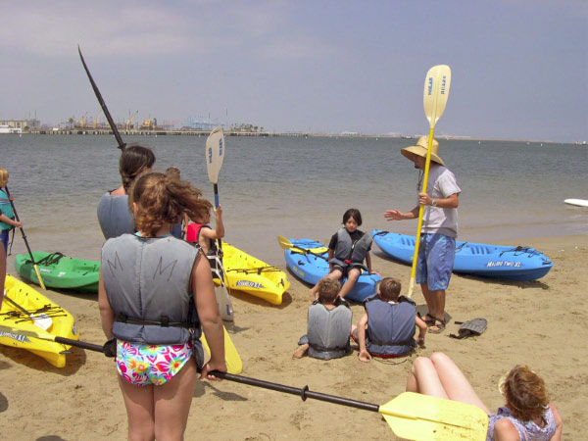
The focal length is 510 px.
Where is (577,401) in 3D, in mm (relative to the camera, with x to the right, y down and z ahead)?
(2109, 1344, 3783)

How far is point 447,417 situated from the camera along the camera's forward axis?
251 centimetres

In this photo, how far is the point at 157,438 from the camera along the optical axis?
2.07 m

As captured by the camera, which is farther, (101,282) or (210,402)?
(210,402)

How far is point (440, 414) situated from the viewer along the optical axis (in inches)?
99.6

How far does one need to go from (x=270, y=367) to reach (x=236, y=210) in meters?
10.7

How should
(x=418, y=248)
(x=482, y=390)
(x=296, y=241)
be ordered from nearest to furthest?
(x=482, y=390), (x=418, y=248), (x=296, y=241)

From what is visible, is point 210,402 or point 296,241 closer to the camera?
point 210,402

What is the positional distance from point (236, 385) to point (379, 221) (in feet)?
32.6

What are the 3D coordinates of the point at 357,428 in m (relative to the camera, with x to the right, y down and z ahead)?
(0.43, 1.41, 3.46)

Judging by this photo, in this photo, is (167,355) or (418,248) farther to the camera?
(418,248)

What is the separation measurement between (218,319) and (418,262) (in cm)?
369

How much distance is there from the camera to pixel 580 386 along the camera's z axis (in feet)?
13.2

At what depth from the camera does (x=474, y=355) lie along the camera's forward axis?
471 centimetres

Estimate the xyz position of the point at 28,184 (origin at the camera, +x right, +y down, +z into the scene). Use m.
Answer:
(-10.67, -1.44, 20.48)

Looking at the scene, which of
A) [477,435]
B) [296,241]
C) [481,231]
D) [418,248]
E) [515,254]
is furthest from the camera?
[481,231]

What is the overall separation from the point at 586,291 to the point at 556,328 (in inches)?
70.7

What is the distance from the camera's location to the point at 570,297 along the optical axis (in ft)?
21.4

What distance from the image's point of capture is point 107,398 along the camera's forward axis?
3.88m

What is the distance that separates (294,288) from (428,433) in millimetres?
4814

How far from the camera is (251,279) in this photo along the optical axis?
6.42m

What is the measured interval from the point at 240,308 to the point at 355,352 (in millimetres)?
2027

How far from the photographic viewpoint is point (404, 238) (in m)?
9.34
